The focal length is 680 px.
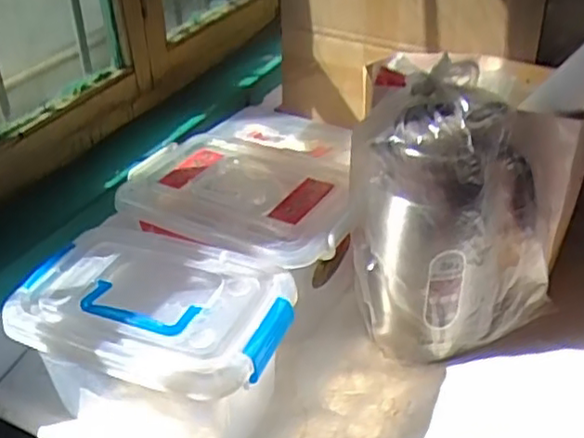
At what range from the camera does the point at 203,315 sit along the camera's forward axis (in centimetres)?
64.5

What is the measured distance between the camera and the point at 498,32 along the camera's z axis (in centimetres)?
90.2

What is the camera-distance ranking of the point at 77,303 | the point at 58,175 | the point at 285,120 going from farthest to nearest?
1. the point at 285,120
2. the point at 58,175
3. the point at 77,303

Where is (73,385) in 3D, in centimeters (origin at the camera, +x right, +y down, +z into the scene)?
(-23.6, 18.0, 72.4)

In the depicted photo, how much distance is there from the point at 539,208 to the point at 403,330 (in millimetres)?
205

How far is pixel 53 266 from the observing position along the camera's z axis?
2.348 ft

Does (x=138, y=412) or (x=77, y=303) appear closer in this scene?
(x=77, y=303)

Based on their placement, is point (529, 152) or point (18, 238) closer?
point (529, 152)

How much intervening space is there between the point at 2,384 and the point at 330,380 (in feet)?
1.24

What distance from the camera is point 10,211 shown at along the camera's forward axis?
85.9 cm

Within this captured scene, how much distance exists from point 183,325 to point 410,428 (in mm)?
274

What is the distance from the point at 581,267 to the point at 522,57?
12.53 inches

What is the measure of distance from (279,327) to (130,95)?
54.7cm

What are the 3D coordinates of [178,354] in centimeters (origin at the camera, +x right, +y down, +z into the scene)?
(-10.3, 12.3, 61.2)

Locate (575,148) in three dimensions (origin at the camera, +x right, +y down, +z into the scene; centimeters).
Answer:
(30.7, -7.7, 75.3)

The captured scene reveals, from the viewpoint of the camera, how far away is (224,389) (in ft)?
1.94

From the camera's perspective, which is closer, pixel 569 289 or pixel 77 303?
pixel 77 303

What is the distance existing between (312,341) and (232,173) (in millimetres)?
245

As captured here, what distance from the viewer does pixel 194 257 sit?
0.73m

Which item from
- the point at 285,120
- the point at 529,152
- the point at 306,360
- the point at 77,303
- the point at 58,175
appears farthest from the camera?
the point at 285,120

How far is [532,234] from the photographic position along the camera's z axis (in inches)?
30.76

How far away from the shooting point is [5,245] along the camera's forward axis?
0.86 metres

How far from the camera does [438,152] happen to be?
681 mm
